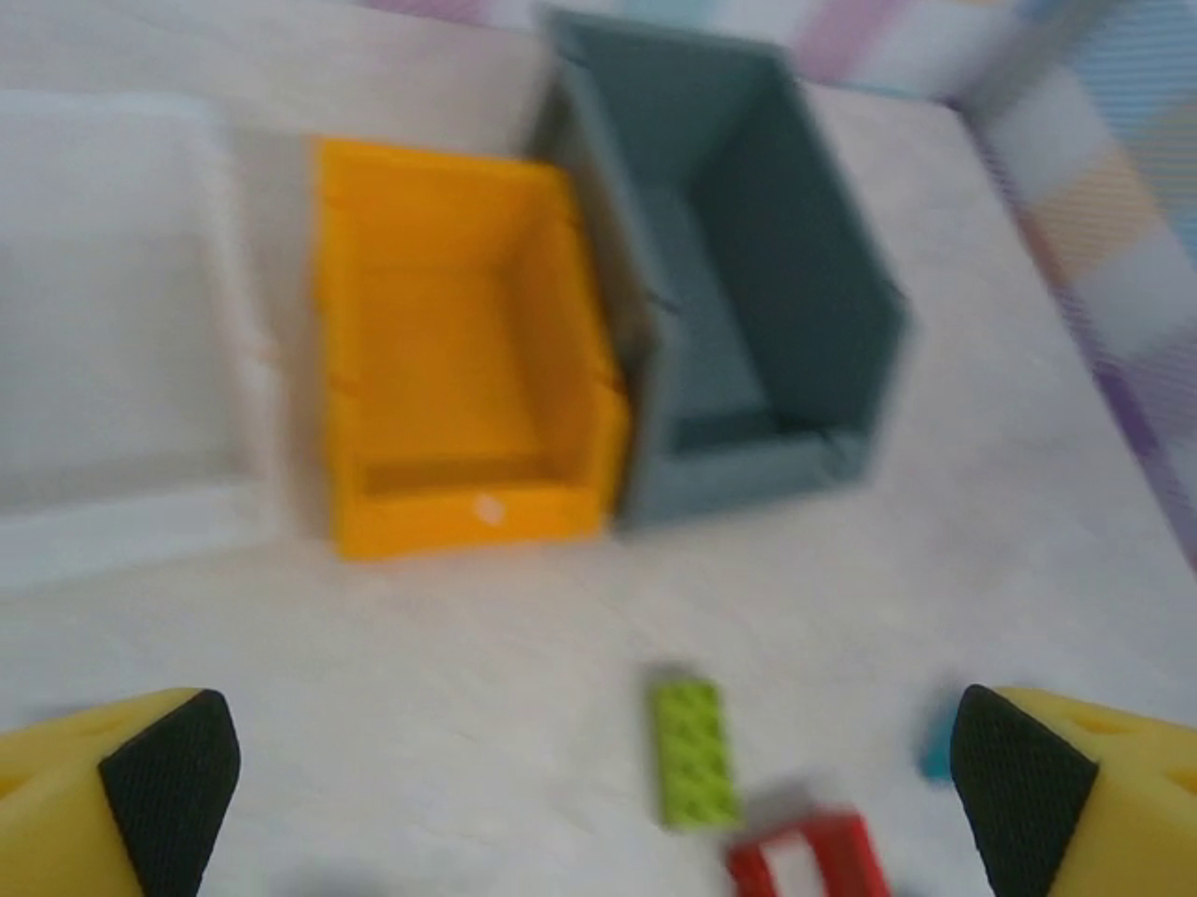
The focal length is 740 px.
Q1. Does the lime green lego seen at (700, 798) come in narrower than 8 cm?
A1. yes

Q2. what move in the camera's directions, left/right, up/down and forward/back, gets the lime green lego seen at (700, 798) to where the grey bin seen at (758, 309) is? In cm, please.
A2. 5.5 right, 24.3 up and 12.9 forward

